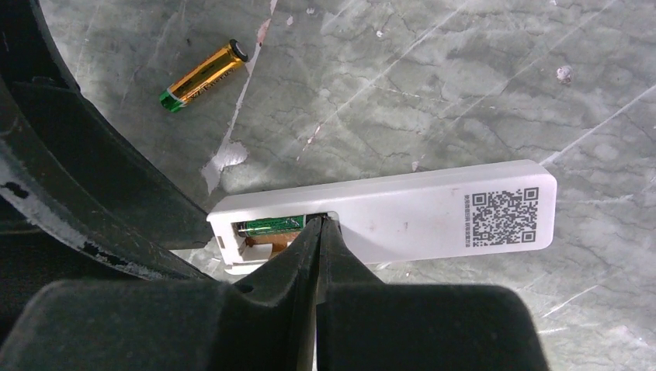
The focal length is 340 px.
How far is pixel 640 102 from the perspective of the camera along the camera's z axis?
0.432 ft

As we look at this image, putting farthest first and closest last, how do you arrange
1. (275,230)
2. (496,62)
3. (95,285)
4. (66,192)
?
(275,230)
(496,62)
(66,192)
(95,285)

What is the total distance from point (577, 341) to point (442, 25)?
0.185m

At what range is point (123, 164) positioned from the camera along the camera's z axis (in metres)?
0.131

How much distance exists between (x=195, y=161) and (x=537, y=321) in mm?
200

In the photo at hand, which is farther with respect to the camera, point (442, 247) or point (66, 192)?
point (442, 247)

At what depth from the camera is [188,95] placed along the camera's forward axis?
0.472 ft

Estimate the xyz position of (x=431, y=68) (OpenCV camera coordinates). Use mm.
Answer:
(42, -48, 136)

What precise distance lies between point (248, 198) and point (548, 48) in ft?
0.464

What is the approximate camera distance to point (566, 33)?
125 millimetres

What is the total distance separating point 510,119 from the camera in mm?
140

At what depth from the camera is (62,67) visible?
114 mm

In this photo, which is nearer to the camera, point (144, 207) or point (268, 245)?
point (144, 207)

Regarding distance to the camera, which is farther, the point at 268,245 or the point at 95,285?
the point at 268,245

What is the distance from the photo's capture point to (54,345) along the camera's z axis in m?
0.030

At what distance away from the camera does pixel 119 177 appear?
132mm

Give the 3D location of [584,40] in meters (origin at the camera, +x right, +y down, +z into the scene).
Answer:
(0.098, -0.055, 0.126)

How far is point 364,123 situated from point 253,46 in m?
0.057

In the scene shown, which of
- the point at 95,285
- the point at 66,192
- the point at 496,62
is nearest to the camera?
the point at 95,285

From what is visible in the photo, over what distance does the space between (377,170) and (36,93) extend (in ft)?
0.420

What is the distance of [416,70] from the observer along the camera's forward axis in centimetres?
13.7

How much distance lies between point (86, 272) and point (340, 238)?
7.1 centimetres

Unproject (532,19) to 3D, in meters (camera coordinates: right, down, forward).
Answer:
(0.078, -0.063, 0.125)
